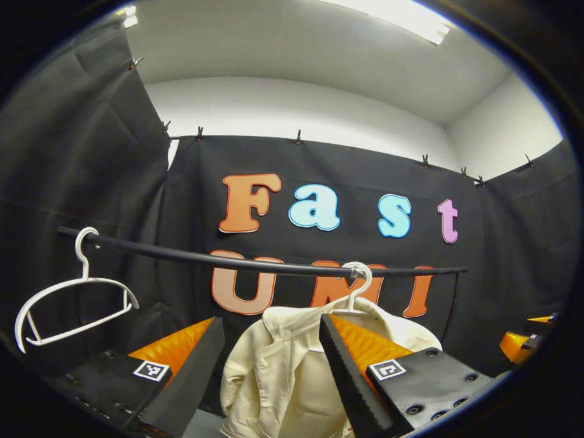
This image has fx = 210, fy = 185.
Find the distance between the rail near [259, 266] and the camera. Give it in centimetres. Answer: It's 26.4 centimetres away.
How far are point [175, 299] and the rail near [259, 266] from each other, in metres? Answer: Roughly 0.769 metres.
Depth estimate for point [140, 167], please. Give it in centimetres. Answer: Roughly 75.4 centimetres.
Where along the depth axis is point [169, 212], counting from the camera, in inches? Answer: About 35.0 inches from the camera.
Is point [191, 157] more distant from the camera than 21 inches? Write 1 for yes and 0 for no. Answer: 1
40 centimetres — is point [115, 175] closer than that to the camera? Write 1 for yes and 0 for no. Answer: 0
